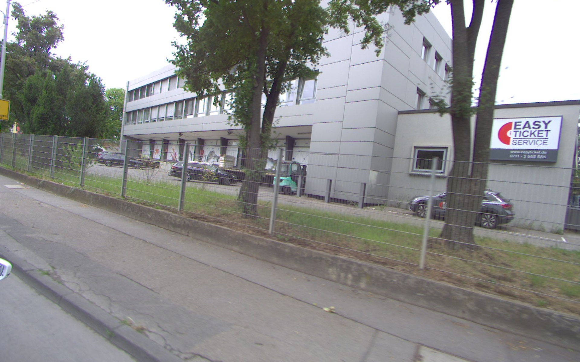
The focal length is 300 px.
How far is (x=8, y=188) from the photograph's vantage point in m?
10.2

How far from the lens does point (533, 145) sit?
43.5 feet

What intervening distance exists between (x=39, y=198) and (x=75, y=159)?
301 cm

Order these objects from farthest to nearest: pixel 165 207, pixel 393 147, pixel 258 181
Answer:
pixel 393 147 > pixel 165 207 > pixel 258 181

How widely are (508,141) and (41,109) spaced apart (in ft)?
68.2

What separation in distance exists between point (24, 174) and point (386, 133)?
17.2 meters

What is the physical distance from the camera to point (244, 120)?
6.04m

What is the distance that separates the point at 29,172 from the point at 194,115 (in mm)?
20083

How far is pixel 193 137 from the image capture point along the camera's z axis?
34658 mm

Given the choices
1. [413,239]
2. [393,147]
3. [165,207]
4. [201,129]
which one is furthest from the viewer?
[201,129]

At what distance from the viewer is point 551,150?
1280cm

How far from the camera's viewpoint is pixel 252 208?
6.25 meters

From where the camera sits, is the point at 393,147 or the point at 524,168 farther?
the point at 393,147

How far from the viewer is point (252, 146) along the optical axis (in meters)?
6.24

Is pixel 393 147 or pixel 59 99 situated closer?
pixel 59 99

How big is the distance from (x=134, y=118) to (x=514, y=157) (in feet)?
154

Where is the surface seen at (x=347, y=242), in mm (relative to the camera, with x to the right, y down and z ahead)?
(969, 901, 5178)

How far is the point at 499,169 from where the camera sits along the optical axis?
1414cm

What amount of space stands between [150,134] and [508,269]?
1648 inches

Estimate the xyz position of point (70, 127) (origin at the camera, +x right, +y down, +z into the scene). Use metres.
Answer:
(-9.78, -2.64, 13.22)

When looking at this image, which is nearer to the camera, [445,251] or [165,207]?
[445,251]

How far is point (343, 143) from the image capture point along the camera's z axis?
1719 cm

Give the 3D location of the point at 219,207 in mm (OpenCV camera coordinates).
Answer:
(-1763, 428, 7291)
